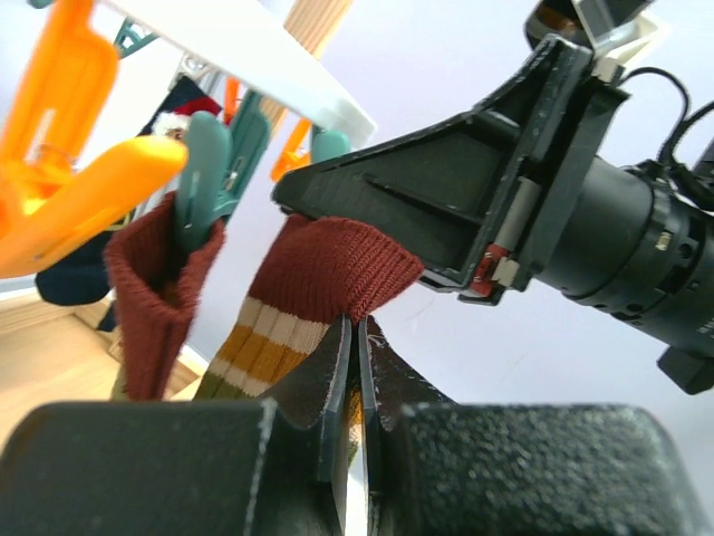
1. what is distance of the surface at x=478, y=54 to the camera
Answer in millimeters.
591 millimeters
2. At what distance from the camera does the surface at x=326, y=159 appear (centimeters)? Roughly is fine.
17 centimeters
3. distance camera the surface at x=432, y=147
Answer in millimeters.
165 millimeters
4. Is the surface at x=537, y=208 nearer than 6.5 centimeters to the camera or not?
No
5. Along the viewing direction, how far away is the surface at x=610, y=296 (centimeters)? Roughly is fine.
17 centimeters
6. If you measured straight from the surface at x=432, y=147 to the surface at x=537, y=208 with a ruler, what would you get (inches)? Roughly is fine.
2 inches
